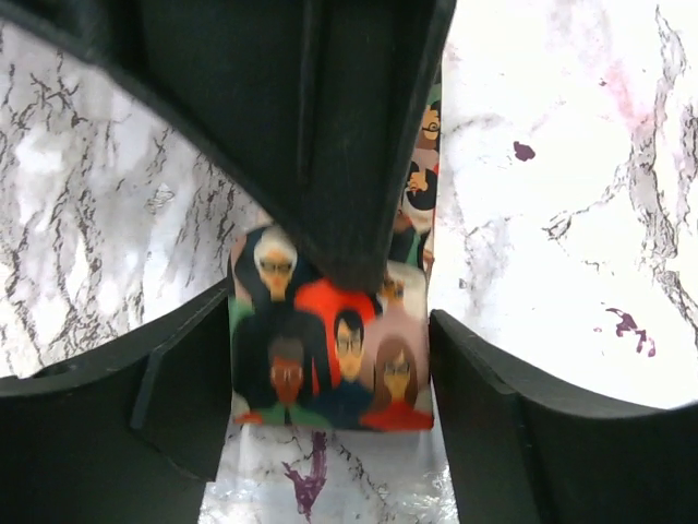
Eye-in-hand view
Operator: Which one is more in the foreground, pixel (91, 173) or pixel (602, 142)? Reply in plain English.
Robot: The closer one is pixel (91, 173).
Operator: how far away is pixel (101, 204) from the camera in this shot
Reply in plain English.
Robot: It's 6.0 inches away.
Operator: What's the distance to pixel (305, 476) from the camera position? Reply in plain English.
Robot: Approximately 5.8 inches.
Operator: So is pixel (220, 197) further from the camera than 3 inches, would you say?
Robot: yes
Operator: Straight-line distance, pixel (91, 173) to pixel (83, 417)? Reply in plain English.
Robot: It comes to 4.7 inches.
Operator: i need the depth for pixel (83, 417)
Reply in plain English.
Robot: That's 2.5 inches.
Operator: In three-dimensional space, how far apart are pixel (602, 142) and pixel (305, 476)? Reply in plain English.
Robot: 6.9 inches or so.
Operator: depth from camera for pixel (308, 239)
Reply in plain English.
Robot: 4.3 inches.
